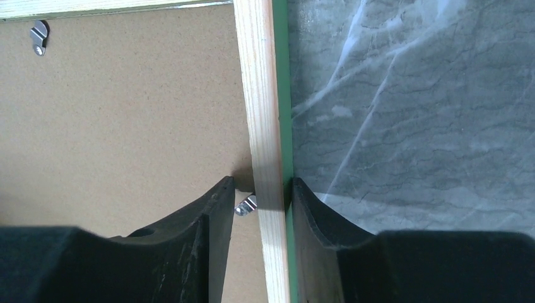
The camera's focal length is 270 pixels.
<question>Is the small metal clip near (40, 31) on the left or right of the gripper as seen in the photo?</question>
<answer>left</answer>
<question>How far does the green strip near (283, 41) sit from the gripper fingertips? (in mm)</question>
<answer>about 74 mm</answer>
<question>How far does the TCP still need to travel forward to reach the level of the small metal clip near (40, 31)? (in mm)</question>
<answer>about 74 mm</answer>
